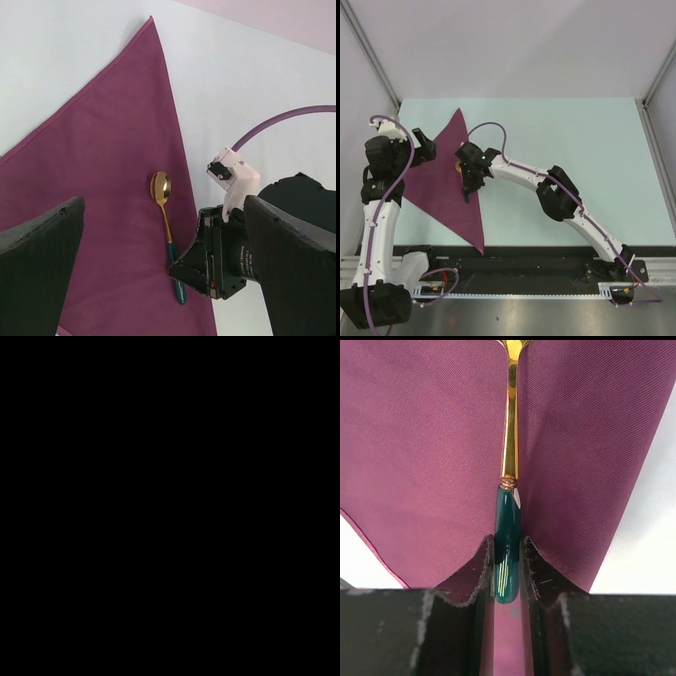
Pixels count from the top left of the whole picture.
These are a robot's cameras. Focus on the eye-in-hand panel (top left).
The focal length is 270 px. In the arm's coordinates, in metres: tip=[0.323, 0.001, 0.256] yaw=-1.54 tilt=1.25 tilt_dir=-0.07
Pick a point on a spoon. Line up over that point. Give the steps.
Spoon: at (169, 234)
Where the gripper would land: (111, 243)
Error right in the picture ≈ 0.082 m
Error up in the picture ≈ 0.013 m
Picture right, in the arm's axes = (cos(yaw), sin(yaw)) = (cos(-1.54), sin(-1.54)) = (0.031, -1.000)
Picture up, in the arm's axes = (-sin(yaw), cos(yaw)) = (1.000, 0.031)
Move = error right × picture right + error up × picture up = 0.082 × (0.031, -1.000) + 0.013 × (1.000, 0.031) = (0.016, -0.082) m
Goal = tip + move = (0.323, 0.001) + (0.016, -0.082) = (0.339, -0.081) m
Length of the move = √(0.016² + (-0.082)²) = 0.084 m
Lined up before moving (within 0.02 m)? 0.084 ≥ 0.02, so no
